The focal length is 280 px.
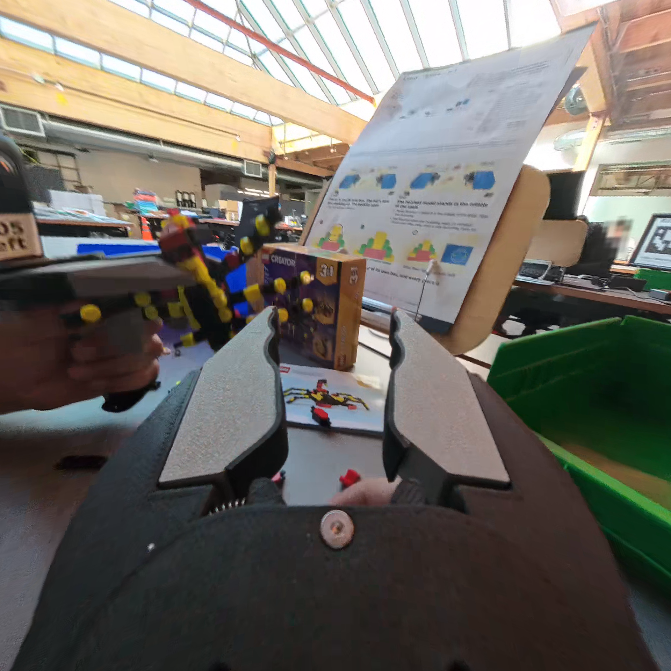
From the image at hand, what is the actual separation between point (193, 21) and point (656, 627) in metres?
7.842

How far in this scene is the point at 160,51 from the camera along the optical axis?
3.946 metres

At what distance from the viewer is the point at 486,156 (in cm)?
34.6

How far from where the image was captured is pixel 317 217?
1.581 feet

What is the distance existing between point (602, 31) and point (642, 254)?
319.0 centimetres

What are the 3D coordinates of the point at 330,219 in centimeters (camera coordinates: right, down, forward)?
(-0.8, -19.1, 46.3)

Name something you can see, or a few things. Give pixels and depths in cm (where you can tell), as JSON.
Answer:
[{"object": "purple box", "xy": [319, 308]}, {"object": "tabletop", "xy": [43, 454], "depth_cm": 20.5}]

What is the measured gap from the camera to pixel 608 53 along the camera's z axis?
345.2 centimetres

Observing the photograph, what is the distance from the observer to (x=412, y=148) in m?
0.418

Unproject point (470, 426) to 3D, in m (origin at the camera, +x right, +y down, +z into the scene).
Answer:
(0.036, 0.024, 0.074)

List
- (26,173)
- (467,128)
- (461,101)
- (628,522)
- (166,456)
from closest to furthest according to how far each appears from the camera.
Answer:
(166,456) → (628,522) → (26,173) → (467,128) → (461,101)

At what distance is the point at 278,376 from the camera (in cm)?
9.1

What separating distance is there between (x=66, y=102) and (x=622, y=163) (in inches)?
382.45

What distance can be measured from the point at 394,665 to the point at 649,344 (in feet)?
1.523

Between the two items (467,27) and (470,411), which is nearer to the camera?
(470,411)

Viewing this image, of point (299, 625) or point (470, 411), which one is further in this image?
point (470, 411)

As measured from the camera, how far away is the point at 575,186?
1.194 metres

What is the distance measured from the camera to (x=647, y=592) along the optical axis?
15.7 centimetres
